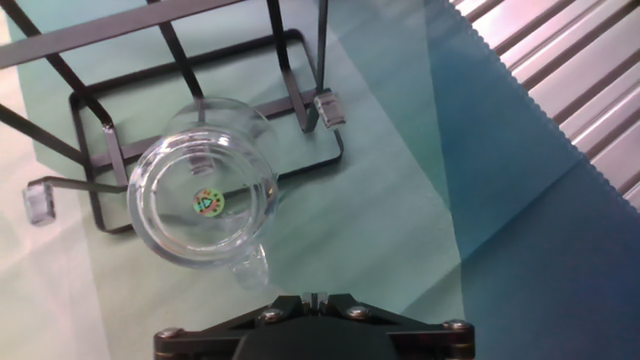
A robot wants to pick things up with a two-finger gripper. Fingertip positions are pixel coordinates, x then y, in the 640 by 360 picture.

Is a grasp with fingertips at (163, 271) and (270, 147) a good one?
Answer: Yes

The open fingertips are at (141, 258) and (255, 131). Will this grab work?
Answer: Yes

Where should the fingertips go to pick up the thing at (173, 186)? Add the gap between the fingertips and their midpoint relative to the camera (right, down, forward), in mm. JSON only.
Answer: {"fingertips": [[153, 268], [268, 142]], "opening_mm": 90, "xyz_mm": [-59, 15, 244]}

